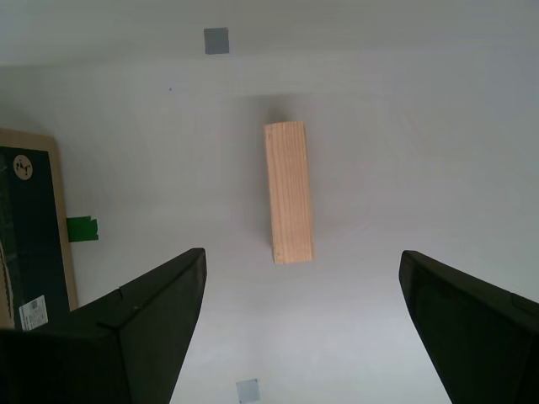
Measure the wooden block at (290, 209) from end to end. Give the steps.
Physical size ≈ 12.3 cm
Opposite edges: (284, 122), (294, 262)
Size in the image = sqrt((294 - 284)^2 + (262 - 122)^2) = 140 px
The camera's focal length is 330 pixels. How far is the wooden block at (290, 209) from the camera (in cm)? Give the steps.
Distance from the camera = focal length * physical size / size in the image = 330 * 12.3 / 140 = 29.0 cm
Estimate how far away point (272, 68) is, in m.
0.336
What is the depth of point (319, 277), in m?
0.359
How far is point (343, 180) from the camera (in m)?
0.351
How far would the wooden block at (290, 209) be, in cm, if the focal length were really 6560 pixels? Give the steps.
Distance from the camera = focal length * physical size / size in the image = 6560 * 12.3 / 140 = 576.3 cm
